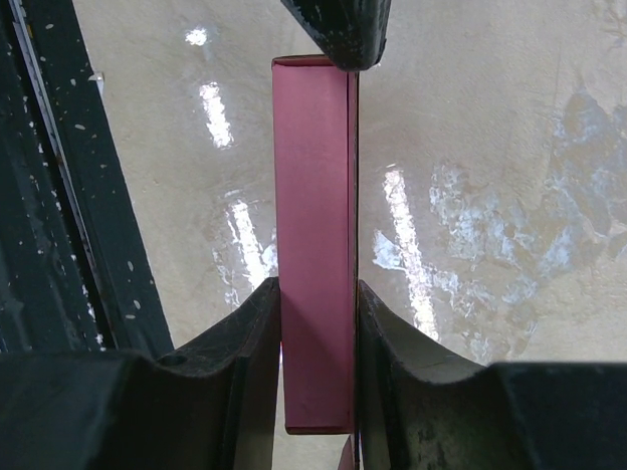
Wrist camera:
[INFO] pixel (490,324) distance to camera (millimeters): 234
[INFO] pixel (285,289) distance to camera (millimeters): 130
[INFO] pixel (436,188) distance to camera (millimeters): 228
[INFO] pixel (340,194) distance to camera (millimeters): 123
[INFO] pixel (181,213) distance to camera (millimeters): 237
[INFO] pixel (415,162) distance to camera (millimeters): 227
